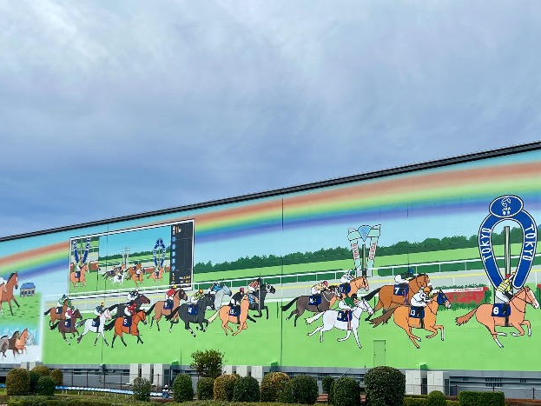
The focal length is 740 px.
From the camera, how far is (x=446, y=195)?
4236cm

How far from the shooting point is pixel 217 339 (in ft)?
174

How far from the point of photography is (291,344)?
48.4 meters

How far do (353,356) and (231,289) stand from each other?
38.3 ft

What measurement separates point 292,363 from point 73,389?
18170mm

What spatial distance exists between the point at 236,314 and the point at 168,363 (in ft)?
25.1

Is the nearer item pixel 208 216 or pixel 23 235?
pixel 208 216

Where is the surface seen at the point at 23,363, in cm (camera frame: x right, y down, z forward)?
(-2237, 1457, 6677)

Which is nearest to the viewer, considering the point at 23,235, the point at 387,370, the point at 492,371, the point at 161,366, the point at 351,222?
the point at 387,370

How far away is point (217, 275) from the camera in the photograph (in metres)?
54.0

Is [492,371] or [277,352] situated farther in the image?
[277,352]

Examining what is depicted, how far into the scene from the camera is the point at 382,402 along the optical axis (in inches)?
1191

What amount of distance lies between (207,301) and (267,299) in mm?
5717

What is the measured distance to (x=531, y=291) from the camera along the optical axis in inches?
1501

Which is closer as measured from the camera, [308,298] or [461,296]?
[461,296]

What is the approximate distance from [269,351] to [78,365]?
20.8m

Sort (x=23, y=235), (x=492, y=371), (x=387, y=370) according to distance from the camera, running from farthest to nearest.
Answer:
(x=23, y=235), (x=492, y=371), (x=387, y=370)

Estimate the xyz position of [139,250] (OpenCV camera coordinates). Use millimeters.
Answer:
(-10724, 3907, 60231)

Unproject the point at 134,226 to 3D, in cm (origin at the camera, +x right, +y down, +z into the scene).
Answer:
(-1130, 194, 6101)

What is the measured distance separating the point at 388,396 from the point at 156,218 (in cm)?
3331

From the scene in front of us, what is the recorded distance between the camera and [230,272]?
5328cm

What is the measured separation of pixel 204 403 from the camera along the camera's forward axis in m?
34.8

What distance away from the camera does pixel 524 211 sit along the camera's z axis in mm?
38961
